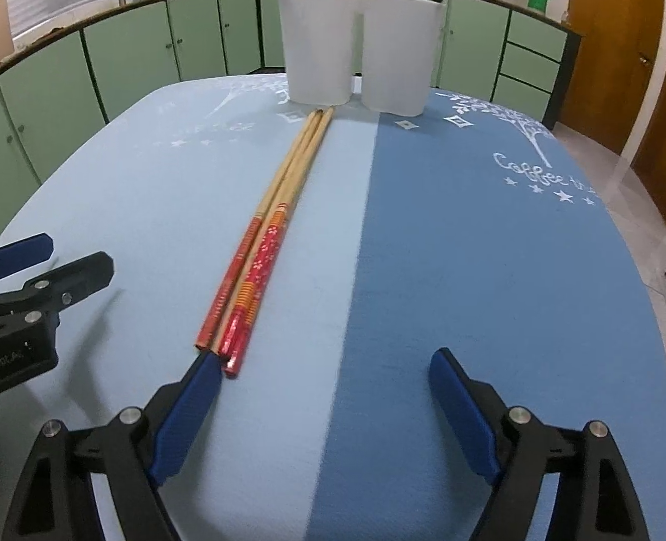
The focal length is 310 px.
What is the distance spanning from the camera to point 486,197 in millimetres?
191

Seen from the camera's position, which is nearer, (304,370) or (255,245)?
(304,370)

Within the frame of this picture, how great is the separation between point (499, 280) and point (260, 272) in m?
0.123

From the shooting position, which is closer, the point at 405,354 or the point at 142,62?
the point at 405,354

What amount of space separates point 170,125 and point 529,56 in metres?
2.002

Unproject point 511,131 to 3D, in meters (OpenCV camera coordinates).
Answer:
(0.197, -0.153, 0.272)

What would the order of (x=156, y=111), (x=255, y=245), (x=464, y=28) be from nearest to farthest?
(x=255, y=245) < (x=156, y=111) < (x=464, y=28)

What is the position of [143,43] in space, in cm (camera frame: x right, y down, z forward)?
(-90.5, -109.8, 95.8)

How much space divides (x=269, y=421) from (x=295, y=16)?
301 mm

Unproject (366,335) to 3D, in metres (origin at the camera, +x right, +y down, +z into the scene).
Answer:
(0.014, 0.027, 0.128)

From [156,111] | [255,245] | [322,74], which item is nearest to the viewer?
[255,245]

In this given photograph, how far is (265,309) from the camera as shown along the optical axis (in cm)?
13.5

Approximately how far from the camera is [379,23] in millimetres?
200

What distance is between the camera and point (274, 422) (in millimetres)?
104

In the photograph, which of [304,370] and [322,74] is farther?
[322,74]

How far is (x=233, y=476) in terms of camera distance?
0.089m

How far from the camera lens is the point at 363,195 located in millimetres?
185

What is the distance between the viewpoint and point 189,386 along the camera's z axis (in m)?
0.085

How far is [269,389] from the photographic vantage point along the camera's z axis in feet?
0.368

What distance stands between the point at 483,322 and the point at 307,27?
27.2 centimetres

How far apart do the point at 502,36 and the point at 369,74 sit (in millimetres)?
1817

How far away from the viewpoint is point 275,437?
0.100 metres

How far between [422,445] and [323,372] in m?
0.049
